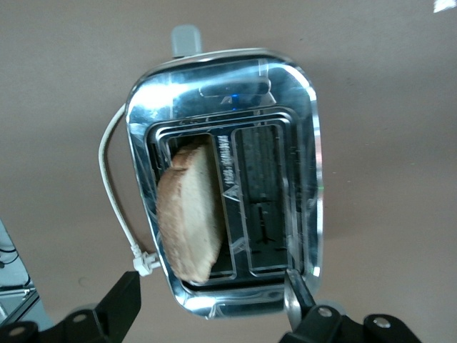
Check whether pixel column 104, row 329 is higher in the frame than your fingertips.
no
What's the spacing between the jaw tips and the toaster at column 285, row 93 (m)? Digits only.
0.134
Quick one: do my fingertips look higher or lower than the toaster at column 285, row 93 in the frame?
lower
